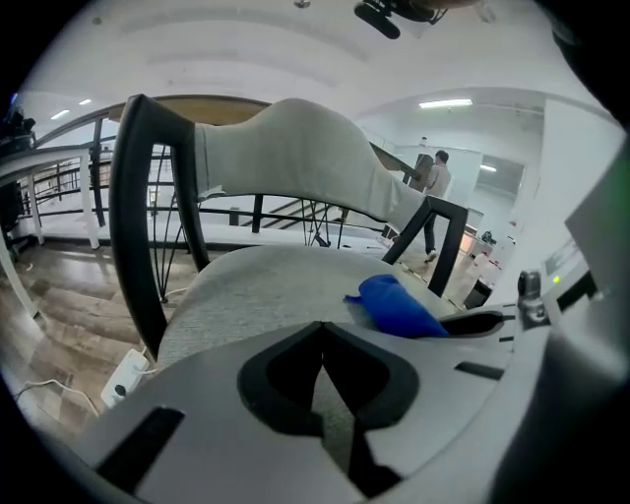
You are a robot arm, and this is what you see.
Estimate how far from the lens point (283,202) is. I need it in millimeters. 2393
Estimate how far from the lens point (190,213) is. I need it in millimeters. 165
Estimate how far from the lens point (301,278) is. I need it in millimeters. 214
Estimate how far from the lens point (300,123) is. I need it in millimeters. 292
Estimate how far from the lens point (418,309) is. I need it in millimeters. 130
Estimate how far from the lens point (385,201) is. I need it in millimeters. 370
